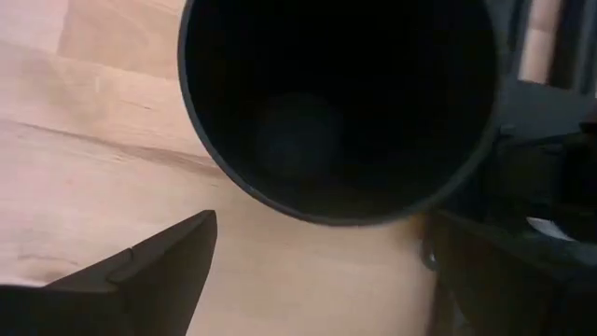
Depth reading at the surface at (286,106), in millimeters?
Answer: About 205 mm
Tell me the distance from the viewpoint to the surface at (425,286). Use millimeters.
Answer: About 212 mm
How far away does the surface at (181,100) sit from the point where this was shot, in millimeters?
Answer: About 202 mm
